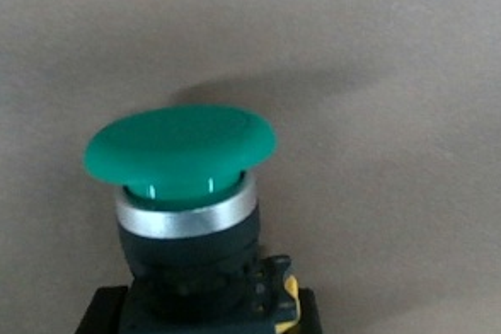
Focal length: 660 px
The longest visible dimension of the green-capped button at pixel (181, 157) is 1.5 inches.
